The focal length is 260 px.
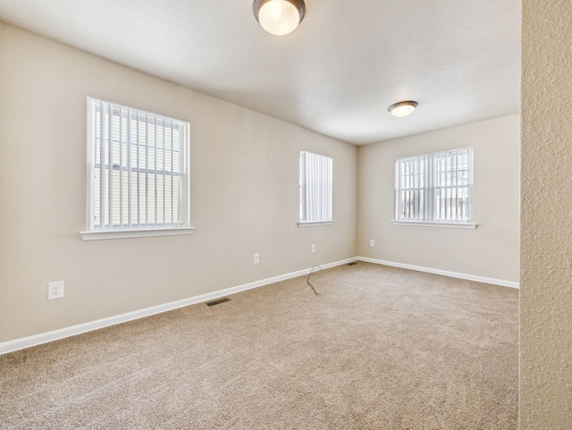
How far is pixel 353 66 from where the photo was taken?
92.4 inches

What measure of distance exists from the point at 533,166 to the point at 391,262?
4406 mm

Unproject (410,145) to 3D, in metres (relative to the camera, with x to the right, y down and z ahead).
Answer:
(2.14, -1.20, 4.44)

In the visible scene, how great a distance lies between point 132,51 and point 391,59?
2.18 metres

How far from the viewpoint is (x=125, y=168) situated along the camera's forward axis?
237 centimetres

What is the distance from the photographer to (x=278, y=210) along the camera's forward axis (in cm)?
375

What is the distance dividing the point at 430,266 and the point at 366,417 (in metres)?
3.52

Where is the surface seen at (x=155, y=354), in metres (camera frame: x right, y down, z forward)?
(-0.95, 1.01, 1.88)

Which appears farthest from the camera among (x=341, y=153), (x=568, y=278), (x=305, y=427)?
(x=341, y=153)

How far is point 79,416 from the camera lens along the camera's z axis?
132cm

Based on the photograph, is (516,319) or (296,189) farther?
(296,189)

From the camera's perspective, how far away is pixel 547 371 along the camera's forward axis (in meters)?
0.60

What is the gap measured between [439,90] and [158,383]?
11.8 feet

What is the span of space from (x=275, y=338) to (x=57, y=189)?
83.2 inches

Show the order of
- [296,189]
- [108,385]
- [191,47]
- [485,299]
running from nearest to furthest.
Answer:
[108,385], [191,47], [485,299], [296,189]

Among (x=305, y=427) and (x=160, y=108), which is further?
(x=160, y=108)

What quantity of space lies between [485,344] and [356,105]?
2.72 metres

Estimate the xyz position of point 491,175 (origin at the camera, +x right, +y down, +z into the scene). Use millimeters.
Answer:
(2878, -552, 3631)

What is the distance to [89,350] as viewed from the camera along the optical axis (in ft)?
6.26

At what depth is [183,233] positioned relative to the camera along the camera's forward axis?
2766 millimetres

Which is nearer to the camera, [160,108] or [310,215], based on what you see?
[160,108]

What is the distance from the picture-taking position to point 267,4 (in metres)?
1.57

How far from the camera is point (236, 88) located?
2.80 metres
